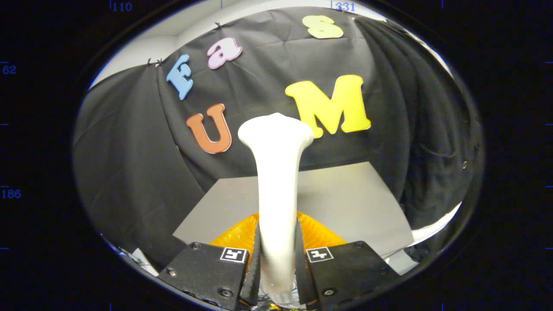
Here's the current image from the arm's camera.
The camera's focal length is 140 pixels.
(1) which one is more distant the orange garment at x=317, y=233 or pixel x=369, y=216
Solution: Pixel x=369, y=216.
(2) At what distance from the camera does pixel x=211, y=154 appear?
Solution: ~75.4 centimeters.
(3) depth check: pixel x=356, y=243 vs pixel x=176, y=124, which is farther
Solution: Pixel x=176, y=124.
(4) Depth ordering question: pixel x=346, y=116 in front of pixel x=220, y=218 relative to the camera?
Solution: Nope.
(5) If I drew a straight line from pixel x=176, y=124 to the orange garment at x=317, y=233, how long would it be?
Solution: ~91.4 centimeters.
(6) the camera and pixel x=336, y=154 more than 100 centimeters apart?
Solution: Nope.
